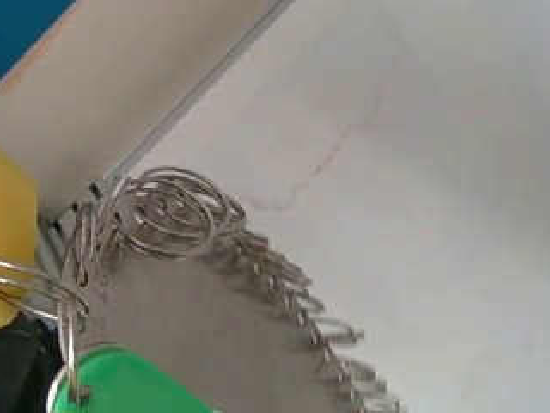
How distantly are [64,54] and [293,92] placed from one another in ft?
0.85

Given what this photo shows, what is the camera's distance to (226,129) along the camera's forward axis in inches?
25.15

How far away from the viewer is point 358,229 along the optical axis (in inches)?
19.30

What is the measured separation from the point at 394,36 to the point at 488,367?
304 mm

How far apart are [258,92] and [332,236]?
0.666ft

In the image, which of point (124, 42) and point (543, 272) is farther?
point (124, 42)

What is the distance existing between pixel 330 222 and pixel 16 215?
385 millimetres

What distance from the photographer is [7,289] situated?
11.9 centimetres

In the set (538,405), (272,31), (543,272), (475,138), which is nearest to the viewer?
(538,405)

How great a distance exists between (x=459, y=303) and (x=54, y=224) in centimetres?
48.8

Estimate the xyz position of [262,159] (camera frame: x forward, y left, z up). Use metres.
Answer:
(0.588, 0.013, 0.041)

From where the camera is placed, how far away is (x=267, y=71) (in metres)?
0.66

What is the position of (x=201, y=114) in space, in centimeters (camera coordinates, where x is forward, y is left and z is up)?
(67.5, 7.4, 9.2)

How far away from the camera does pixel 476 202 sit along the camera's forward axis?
45.3 centimetres

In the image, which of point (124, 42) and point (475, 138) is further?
point (124, 42)

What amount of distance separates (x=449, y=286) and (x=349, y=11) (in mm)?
312

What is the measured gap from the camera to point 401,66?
22.06 inches

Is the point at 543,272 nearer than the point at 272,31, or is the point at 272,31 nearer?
the point at 543,272

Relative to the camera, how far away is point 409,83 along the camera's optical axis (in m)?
0.54

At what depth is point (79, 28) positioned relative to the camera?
2.273 ft

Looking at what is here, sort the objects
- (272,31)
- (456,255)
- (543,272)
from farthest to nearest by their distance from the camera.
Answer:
(272,31) → (456,255) → (543,272)

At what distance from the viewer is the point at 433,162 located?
0.49m

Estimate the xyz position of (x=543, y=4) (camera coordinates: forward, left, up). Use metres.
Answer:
(0.519, -0.193, 0.147)
